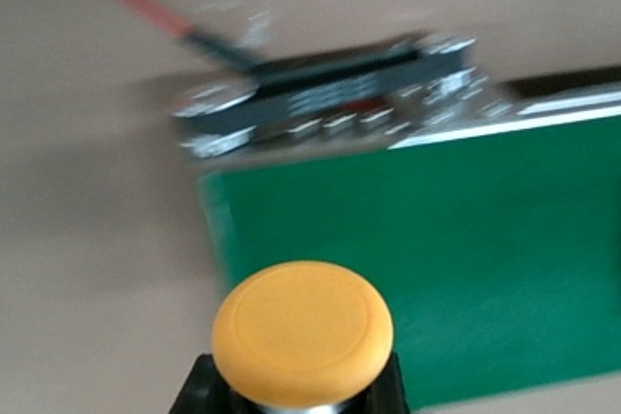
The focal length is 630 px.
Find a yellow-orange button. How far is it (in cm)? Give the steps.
Position in the image: (302, 331)
Endpoints: (212, 334), (391, 334)
Size in the image = 391 - 212 = 179 px
Physical size ≈ 3.8 cm
Distance = focal length · physical size / size in the image = 630 · 3.8 / 179 = 13.4 cm
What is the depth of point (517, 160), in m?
0.257
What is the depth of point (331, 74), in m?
0.264
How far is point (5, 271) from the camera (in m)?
0.325
